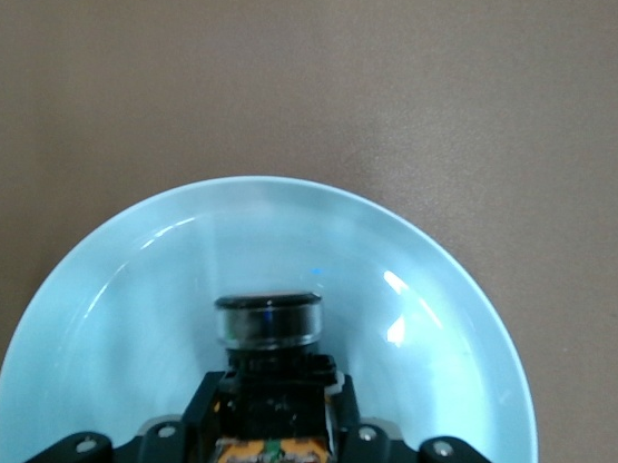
**Please compute the straight-line distance between the switch at [273, 414] and the saucer at [107, 309]. Reply in plain English.**
It comes to 3.0 inches.

**I want to know how far the switch at [273, 414] is from the camera. Reply in plain English.**
I'd estimate 5.0 inches.

**Which is the far one, pixel [218, 407] or pixel [111, 17]? Reply in plain English.**
Pixel [111, 17] is further away.

**From pixel [447, 5], how far is pixel [218, 407]? Reply in plain English.**
I get 6.5 inches.

**From the camera, how far is the saucer at [107, 309]? Reply in plain English.**
About 6.3 inches from the camera.

**If I'm looking through this camera, how far away is pixel [221, 229]? Reply in plain English.**
The depth is 6.2 inches.

**depth of pixel [76, 308]
Reply in plain English.**
6.1 inches from the camera.

